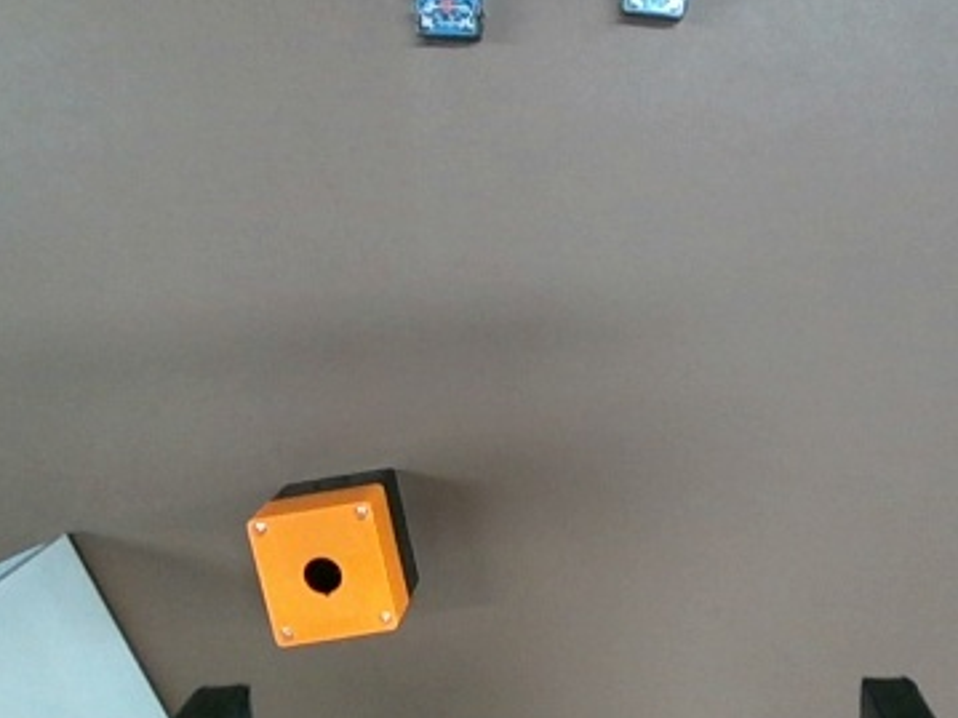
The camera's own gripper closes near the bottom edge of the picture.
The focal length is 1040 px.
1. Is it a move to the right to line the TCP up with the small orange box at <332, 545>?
No.
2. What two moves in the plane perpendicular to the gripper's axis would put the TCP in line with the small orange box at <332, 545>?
The gripper should go 0.149 metres to the left and 0.111 metres down.
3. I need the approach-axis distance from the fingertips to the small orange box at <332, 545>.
Estimated 0.403 metres.
